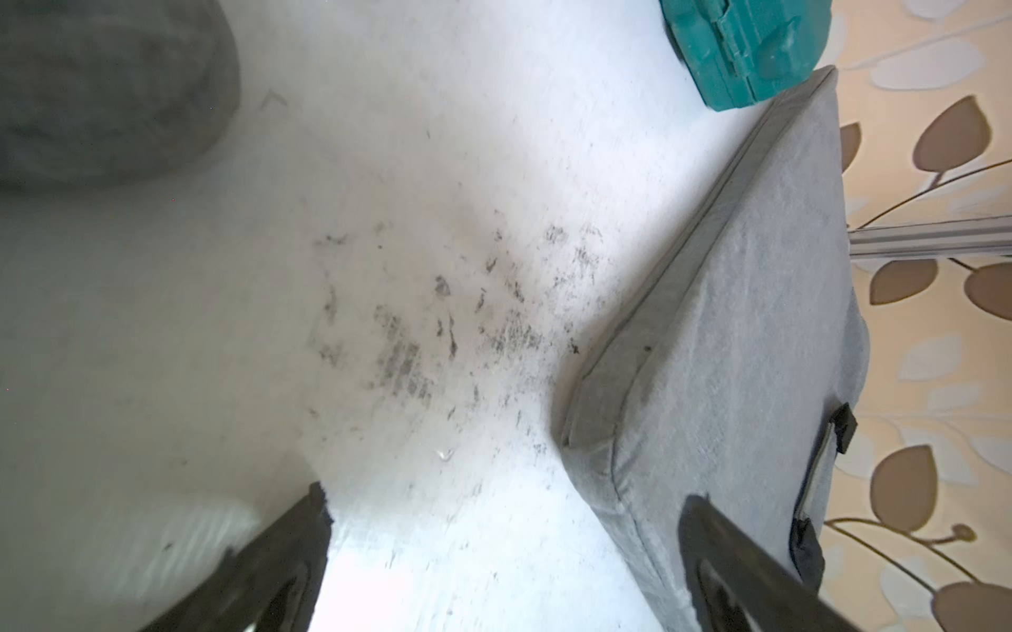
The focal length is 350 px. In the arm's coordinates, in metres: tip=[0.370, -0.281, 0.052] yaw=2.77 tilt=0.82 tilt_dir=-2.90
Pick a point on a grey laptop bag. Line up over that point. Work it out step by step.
Grey laptop bag: at (739, 329)
Going straight down, the gripper lands at: (440, 470)
Offset right in the image ~ 0.169 m
Offset up in the image ~ 0.039 m
Image right, in the arm's axes = (cos(yaw), sin(yaw)) = (cos(2.77), sin(2.77)) = (-0.932, 0.363)
Image up, in the arm's axes = (-sin(yaw), cos(yaw)) = (-0.363, -0.932)
Move = offset right * image right + offset up * image up = 0.169 * (-0.932, 0.363) + 0.039 * (-0.363, -0.932) = (-0.172, 0.025) m
New position = tip + move = (0.370, -0.281) + (-0.172, 0.025) = (0.198, -0.256) m
Distance to move = sqrt((-0.172)**2 + 0.025**2) = 0.174 m
Lined up already (within 0.02 m)? 0.174 >= 0.02, so no
